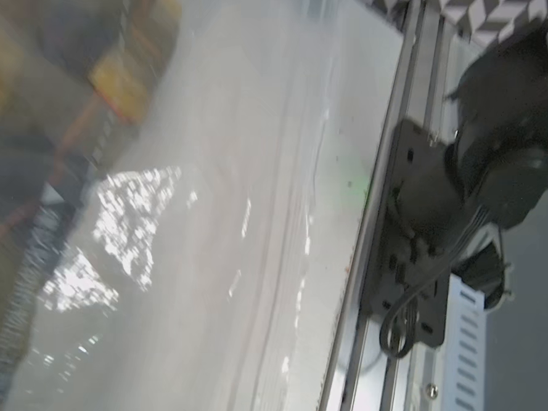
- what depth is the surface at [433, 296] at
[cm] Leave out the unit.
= 31.3
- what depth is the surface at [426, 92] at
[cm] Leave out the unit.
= 43.4
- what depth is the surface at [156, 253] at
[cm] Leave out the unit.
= 23.7
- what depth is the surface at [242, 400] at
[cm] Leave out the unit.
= 23.0
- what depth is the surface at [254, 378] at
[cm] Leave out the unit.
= 23.9
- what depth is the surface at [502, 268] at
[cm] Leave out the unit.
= 36.7
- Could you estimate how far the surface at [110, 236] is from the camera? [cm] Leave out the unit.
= 22.5
